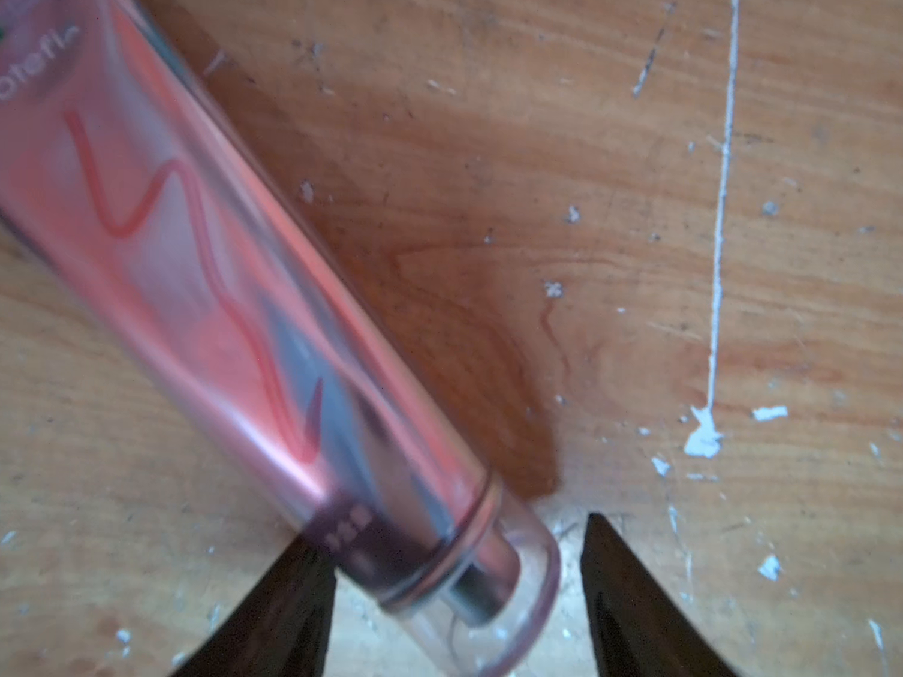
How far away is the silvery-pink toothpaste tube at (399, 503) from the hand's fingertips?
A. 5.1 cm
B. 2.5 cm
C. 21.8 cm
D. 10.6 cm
B
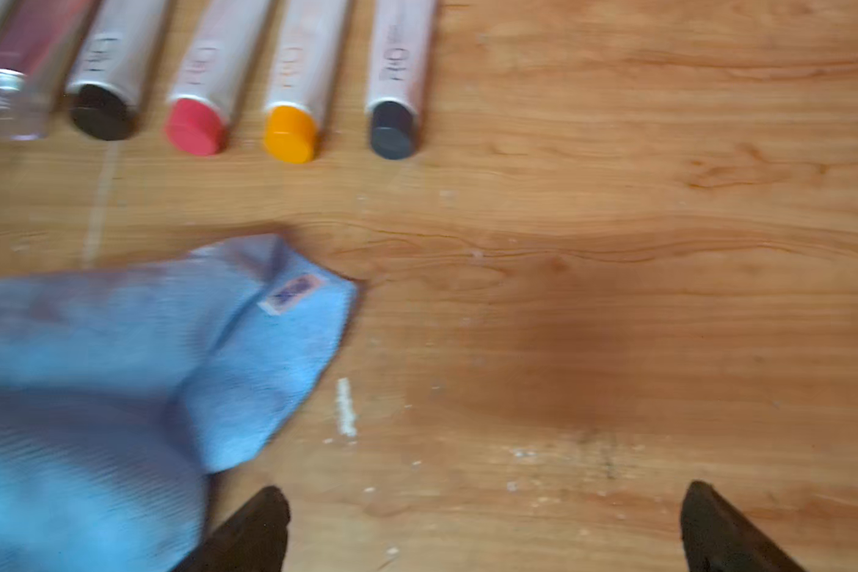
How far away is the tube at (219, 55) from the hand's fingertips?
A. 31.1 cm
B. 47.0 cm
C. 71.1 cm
A
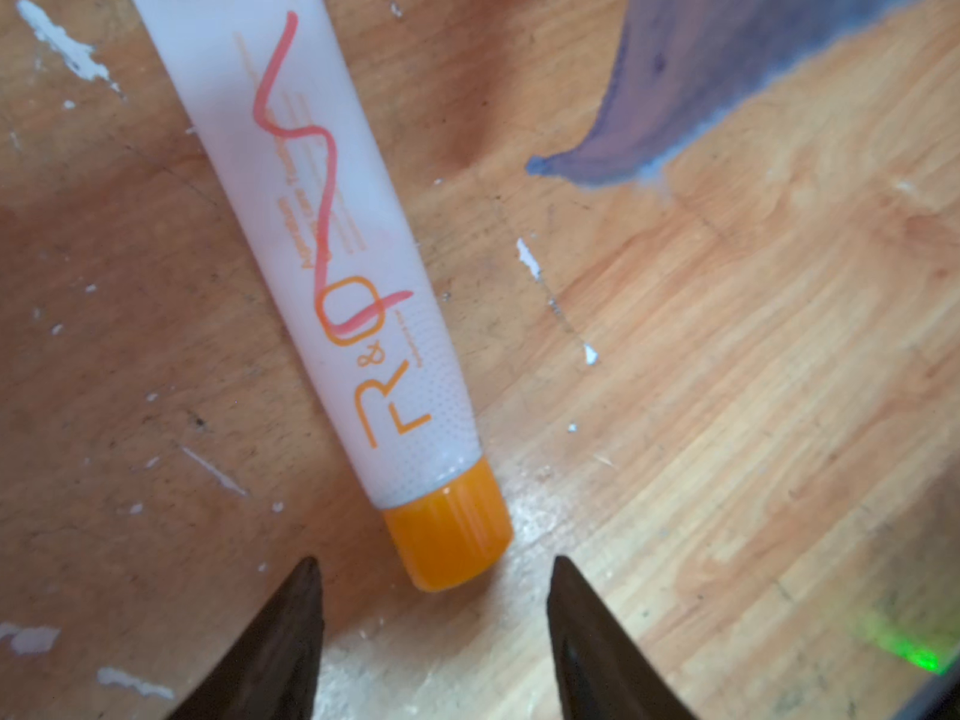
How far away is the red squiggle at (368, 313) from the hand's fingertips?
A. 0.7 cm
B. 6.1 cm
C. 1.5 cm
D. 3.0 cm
B
